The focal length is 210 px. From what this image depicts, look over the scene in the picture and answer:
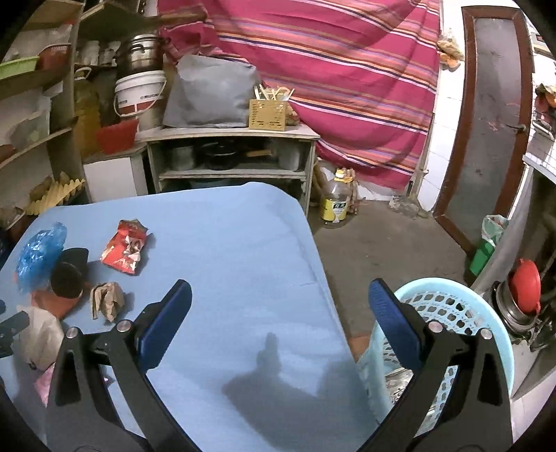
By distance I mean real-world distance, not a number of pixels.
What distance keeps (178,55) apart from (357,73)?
106.1 cm

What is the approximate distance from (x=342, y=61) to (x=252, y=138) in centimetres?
73.1

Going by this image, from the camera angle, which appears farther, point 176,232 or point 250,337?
point 176,232

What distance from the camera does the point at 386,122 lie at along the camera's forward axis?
116.8cm

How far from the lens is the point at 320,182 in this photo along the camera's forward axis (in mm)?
1253

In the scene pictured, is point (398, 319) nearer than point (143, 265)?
Yes

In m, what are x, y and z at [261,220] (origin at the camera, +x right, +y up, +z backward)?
(-0.028, 0.002, -0.372)

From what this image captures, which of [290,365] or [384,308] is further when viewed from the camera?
[290,365]

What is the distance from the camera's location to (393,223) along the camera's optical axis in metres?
1.352

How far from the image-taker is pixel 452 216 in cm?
124.0

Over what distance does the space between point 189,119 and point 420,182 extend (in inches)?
68.64

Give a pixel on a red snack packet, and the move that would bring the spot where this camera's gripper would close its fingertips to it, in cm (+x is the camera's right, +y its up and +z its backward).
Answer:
(125, 247), offset (-22.1, -0.1, -12.3)

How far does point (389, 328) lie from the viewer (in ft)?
0.267

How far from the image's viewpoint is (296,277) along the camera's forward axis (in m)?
0.269

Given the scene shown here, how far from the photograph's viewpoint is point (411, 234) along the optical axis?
1.245 metres

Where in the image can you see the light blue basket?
[462, 309]

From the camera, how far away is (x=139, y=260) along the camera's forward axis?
0.833 ft

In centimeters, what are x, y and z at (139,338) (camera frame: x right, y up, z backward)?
(-5.0, -4.3, -5.7)
